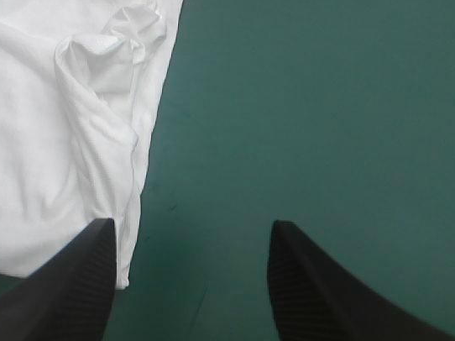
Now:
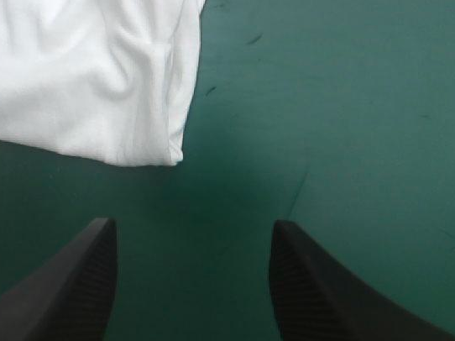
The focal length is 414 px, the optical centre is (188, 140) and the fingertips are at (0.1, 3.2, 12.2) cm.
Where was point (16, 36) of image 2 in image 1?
[28, 211]
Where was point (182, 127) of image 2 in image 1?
[129, 263]
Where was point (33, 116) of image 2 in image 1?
[36, 260]
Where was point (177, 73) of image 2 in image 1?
[126, 230]
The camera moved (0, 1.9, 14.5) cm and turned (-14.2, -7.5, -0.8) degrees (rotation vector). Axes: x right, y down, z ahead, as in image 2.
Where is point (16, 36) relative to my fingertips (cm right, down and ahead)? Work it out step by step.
Same point in image 1: (28, 211)
Lens distortion: small
Corrected for the turn = (28, 211) rotated by (14.2, 7.5, 0.8) degrees = (89, 105)
Disparity in x = 89 - 16 = 73 px
Pixels from centre = 89 - 188 = -99 px
Depth = (focal length * move right - pixels from centre * move ahead) / disparity = (414 * 0 - (-99) * 14.5) / 73 = (0 - (-1435.5)) / 73 = 1435.5 / 73 = 19.7 cm
Right of the camera = (x - centre x) * depth / focal length = (16 - 188) * 19.7 / 414 = -8.2 cm
Down from the camera = (y - centre y) * depth / focal length = (36 - 140) * 19.7 / 414 = -4.9 cm
From the fingertips = (right, down, depth) - fingertips = (-8.2, -4.9, 19.7) - (0.1, 3.2, 12.2) = (-8.3, -8.1, 7.5) cm
Would closing now pinch that exact spot? no
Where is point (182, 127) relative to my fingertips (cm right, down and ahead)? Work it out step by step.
Same point in image 1: (129, 263)
Lens distortion: small
Corrected for the turn = (129, 263) rotated by (14.2, 7.5, 0.8) degrees = (184, 156)
Disparity in y = 156 - 127 = 29 px
Pixels from centre = 156 - 140 = 16 px
Depth = (focal length * move down - pixels from centre * move ahead) / disparity = (414 * 1.9 - 16 * 14.5) / 29 = (786.6 - 232) / 29 = 554.6 / 29 = 19.1 cm
Right of the camera = (x - centre x) * depth / focal length = (182 - 188) * 19.1 / 414 = -0.3 cm
Down from the camera = (y - centre y) * depth / focal length = (127 - 140) * 19.1 / 414 = -0.6 cm
From the fingertips = (right, down, depth) - fingertips = (-0.3, -0.6, 19.1) - (0.1, 3.2, 12.2) = (-0.4, -3.8, 6.9) cm
Would closing now pinch that exact spot? no
